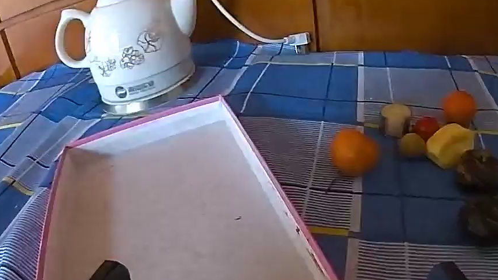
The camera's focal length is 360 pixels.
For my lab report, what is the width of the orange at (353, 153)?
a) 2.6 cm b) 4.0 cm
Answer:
b
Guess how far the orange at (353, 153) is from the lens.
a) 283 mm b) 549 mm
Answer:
a
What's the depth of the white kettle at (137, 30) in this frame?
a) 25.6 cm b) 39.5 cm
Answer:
b
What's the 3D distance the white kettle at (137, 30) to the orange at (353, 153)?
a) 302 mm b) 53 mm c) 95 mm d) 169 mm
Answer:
a
